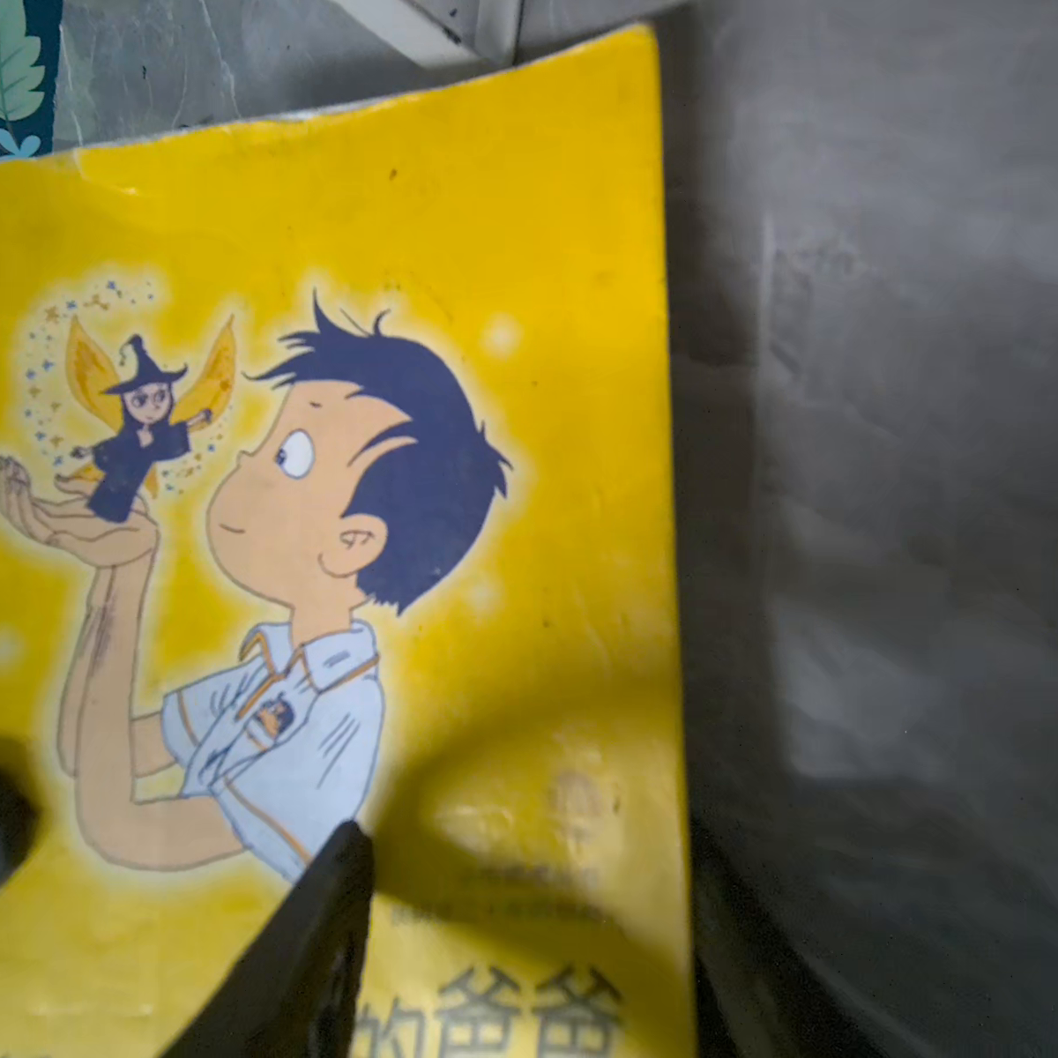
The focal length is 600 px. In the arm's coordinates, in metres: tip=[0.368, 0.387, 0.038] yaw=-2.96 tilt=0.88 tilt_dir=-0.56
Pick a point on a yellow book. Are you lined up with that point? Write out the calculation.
Yellow book: at (262, 575)
Where the gripper would land if lowered vertically: (508, 850)
Error right in the image ≈ -0.038 m
Error up in the image ≈ 0.041 m
Image right, in the arm's axes = (cos(yaw), sin(yaw)) = (cos(-2.96), sin(-2.96)) = (-0.984, -0.181)
Image up, in the arm's axes = (-sin(yaw), cos(yaw)) = (0.181, -0.984)
Move = error right * image right + error up * image up = -0.038 * (-0.984, -0.181) + 0.041 * (0.181, -0.984) = (0.045, -0.033) m
Goal = tip + move = (0.368, 0.387) + (0.045, -0.033) = (0.413, 0.354) m
Length of the move = sqrt(0.045^2 + (-0.033)^2) = 0.056 m
Lined up (within 0.02 m)? 0.056 >= 0.02, so no
